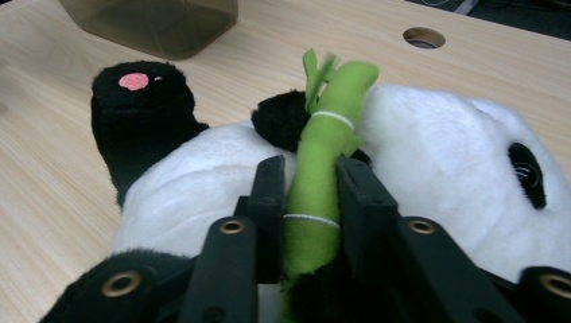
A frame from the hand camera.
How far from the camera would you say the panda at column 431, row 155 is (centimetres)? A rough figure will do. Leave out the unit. 9
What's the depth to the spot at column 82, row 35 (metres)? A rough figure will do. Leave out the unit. 0.37
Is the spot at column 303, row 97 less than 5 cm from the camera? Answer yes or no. No.
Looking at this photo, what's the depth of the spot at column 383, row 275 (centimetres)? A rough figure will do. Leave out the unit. 7
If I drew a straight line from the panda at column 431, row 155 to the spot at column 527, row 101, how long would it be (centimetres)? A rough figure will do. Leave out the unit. 28
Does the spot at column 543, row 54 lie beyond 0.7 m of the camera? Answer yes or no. No.
